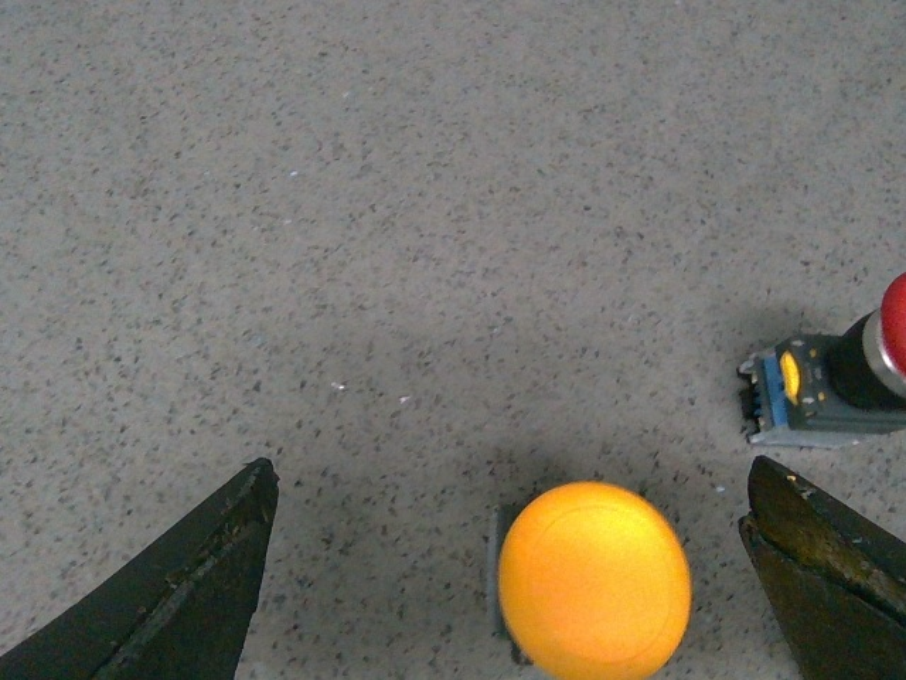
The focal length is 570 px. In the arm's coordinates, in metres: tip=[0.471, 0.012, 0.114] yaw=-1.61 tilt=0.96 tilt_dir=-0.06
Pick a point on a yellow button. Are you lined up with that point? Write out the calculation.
Yellow button: pixel (595, 578)
Spot straight below the gripper: (463, 528)
Offset right in the image ≈ 0.019 m
Offset up in the image ≈ -0.017 m
Image right, in the arm's axes = (cos(yaw), sin(yaw)) = (cos(-1.61), sin(-1.61)) = (-0.039, -0.999)
Image up, in the arm's axes = (-sin(yaw), cos(yaw)) = (0.999, -0.039)
Move = offset right × image right + offset up × image up = 0.019 × (-0.039, -0.999) + (-0.017) × (0.999, -0.039) = (-0.018, -0.018) m
New position = tip + move = (0.471, 0.012) + (-0.018, -0.018) = (0.453, -0.006) m
Length of the move = √((-0.018)² + (-0.018)²) = 0.025 m
Lined up (within 0.02 m)? 0.025 ≥ 0.02, so no
